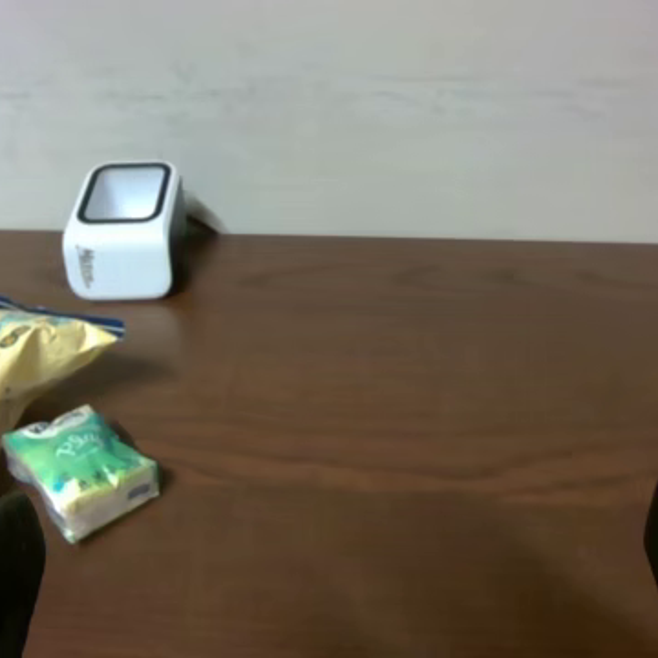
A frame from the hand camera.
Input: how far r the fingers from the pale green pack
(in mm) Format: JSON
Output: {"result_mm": 231}
